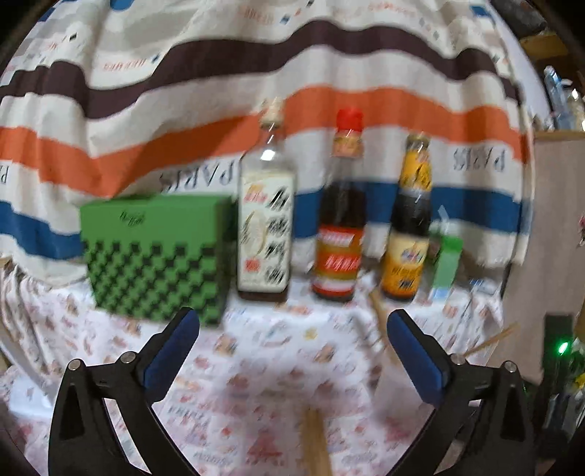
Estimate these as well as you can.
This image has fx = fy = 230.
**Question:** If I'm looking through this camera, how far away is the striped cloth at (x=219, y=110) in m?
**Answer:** 0.266 m

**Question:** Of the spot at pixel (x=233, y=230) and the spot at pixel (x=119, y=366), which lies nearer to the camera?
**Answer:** the spot at pixel (x=119, y=366)

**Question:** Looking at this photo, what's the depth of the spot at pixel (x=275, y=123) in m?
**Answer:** 0.239 m

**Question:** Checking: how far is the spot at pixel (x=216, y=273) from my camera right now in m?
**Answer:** 0.210 m

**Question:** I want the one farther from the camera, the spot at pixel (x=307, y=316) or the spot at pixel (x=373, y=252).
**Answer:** the spot at pixel (x=373, y=252)

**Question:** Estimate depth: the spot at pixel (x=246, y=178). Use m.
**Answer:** 0.242 m

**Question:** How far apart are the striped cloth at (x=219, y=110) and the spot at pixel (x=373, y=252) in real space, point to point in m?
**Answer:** 0.307 m

